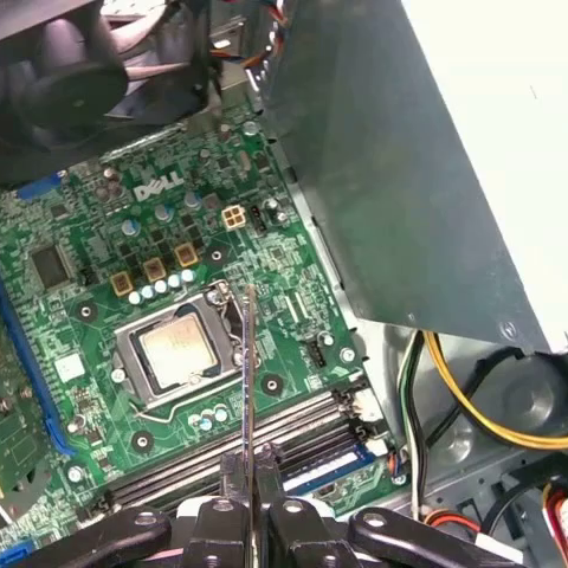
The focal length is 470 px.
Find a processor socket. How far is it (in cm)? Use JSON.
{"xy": [175, 352], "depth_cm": 24.4}
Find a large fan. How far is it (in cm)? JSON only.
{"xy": [17, 89], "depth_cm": 14.0}
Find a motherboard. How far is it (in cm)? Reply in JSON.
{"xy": [70, 302], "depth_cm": 25.0}
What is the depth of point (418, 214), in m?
0.15
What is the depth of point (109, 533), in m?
0.09
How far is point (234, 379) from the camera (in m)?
0.25
